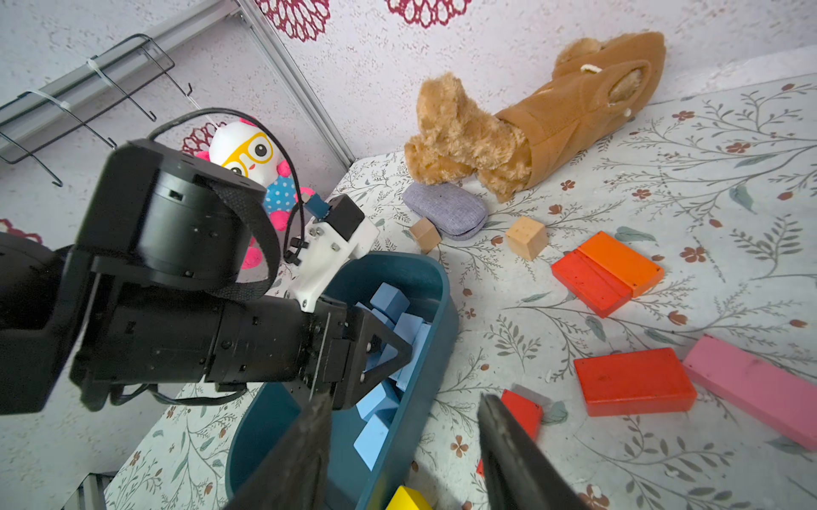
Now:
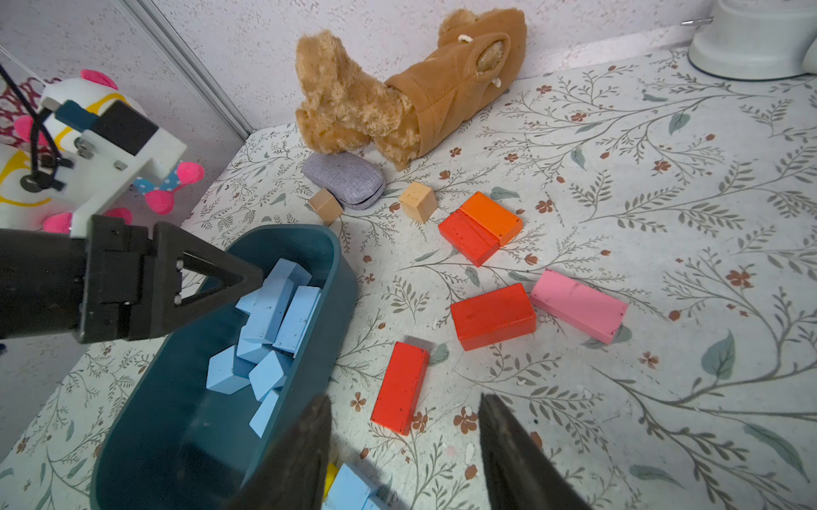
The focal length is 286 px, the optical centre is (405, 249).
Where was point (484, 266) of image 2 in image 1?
[610, 318]
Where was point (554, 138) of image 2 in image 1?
[702, 172]
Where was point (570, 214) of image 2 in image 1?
[735, 268]
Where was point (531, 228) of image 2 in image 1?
[675, 279]
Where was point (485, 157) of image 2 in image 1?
[606, 192]
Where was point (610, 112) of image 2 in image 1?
[790, 141]
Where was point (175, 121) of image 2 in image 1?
[296, 152]
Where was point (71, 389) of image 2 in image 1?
hidden
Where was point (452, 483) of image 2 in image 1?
out of view
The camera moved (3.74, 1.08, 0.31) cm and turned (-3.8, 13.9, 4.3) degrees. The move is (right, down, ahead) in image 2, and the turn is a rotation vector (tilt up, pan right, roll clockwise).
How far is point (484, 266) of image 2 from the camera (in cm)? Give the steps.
Same point in image 1: (610, 318)
Lens distortion: small
Corrected for the turn = (610, 318) rotated by (3.8, -13.9, -4.3) degrees = (521, 280)
Shift in x = 521 - 484 = 37 px
Pixels from centre = 521 - 405 = 116 px
Depth = (focal length * move right - pixels from centre * move ahead) / shift = (286 * 3.74 - 116 * 0.31) / 37 = (1069.64 - 35.96) / 37 = 1033.68 / 37 = 27.9 cm
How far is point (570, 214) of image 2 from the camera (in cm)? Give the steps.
Same point in image 1: (735, 268)
Lens distortion: small
Corrected for the turn = (735, 268) rotated by (3.8, -13.9, -4.3) degrees = (607, 229)
Shift in x = 607 - 570 = 37 px
Pixels from centre = 607 - 405 = 202 px
Depth = (focal length * move right - pixels from centre * move ahead) / shift = (286 * 3.74 - 202 * 0.31) / 37 = (1069.64 - 62.62) / 37 = 1007.02 / 37 = 27.2 cm
